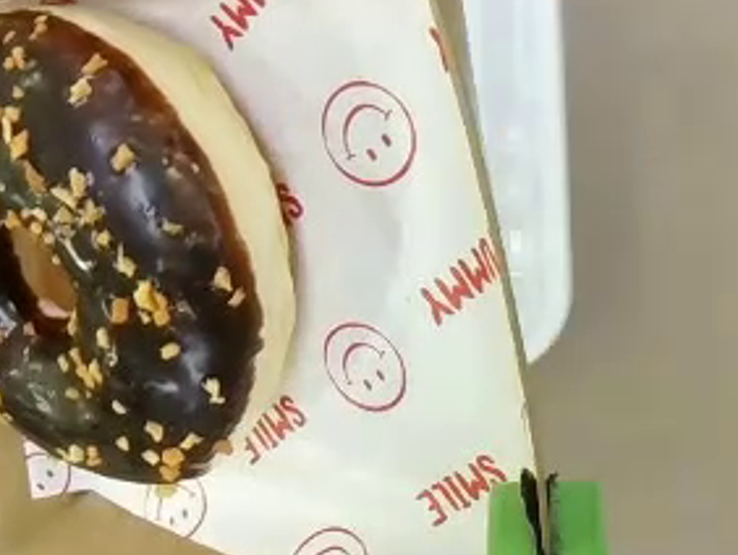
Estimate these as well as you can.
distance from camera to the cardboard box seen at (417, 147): 145 mm.
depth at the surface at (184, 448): 157 mm.
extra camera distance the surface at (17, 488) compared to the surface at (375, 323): 54 mm.
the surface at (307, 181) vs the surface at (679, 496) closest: The surface at (307, 181).
